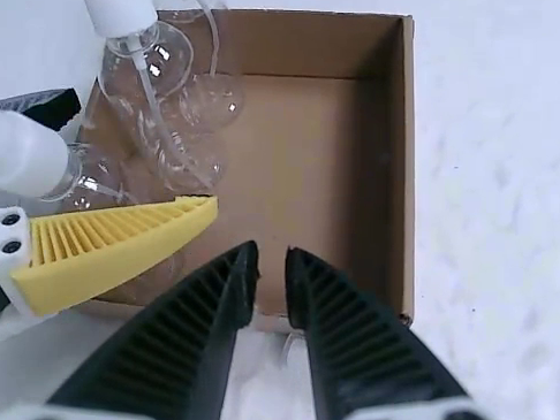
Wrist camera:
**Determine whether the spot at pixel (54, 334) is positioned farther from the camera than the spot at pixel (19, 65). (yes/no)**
No.

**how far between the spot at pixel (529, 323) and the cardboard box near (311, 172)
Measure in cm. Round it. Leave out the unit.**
14

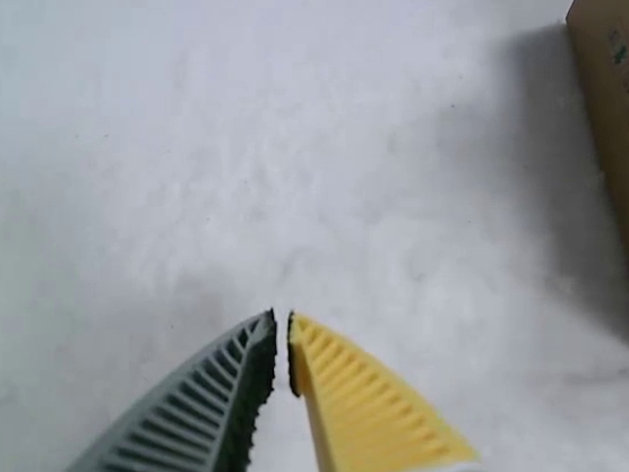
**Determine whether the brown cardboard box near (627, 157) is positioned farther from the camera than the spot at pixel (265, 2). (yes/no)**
No.

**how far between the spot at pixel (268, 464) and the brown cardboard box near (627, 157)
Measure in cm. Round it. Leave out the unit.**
17

